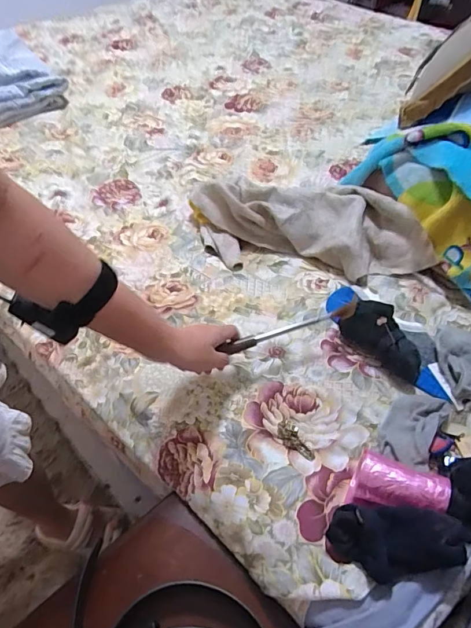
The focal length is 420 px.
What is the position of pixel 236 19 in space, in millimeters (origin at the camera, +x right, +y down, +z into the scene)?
(2, -942, 1476)

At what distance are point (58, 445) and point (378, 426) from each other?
81.4 cm

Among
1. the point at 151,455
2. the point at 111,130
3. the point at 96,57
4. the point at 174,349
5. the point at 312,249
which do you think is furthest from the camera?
the point at 96,57

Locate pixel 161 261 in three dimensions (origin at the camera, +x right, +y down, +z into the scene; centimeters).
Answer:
(-12.8, -8.5, 73.3)

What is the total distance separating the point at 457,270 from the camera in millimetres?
649

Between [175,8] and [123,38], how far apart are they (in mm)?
269

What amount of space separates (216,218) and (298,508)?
503 mm

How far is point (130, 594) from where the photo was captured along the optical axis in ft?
1.414

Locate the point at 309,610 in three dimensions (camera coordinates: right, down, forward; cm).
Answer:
(7.2, 29.0, 39.1)

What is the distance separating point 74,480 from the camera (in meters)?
0.961

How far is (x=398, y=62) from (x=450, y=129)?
0.788m

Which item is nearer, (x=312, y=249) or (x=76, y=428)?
(x=312, y=249)

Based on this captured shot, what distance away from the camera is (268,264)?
0.730 m

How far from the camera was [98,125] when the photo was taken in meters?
1.086

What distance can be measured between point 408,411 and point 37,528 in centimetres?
80.0

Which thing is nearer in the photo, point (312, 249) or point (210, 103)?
point (312, 249)

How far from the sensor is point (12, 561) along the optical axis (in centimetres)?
83.9

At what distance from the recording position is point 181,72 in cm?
129.6

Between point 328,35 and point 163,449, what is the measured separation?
144.8 centimetres

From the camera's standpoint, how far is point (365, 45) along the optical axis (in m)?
1.398

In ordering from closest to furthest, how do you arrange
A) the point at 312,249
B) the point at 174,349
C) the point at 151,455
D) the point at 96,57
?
the point at 174,349, the point at 151,455, the point at 312,249, the point at 96,57

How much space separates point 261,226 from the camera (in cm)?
74.2

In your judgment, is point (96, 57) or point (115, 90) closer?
point (115, 90)
